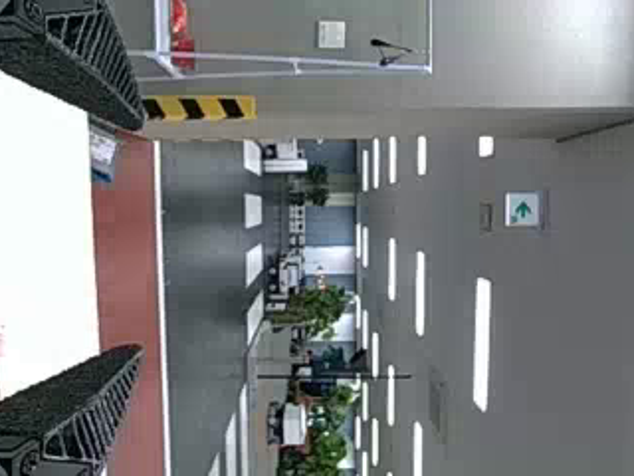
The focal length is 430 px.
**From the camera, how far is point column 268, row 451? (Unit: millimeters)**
~8257 millimeters

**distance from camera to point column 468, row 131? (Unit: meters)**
~2.567 meters

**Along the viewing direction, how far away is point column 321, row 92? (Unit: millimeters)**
~1997 millimeters

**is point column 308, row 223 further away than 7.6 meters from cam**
Yes

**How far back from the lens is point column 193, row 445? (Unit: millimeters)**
~3804 millimeters

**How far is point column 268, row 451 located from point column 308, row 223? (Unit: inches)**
~222.5 inches

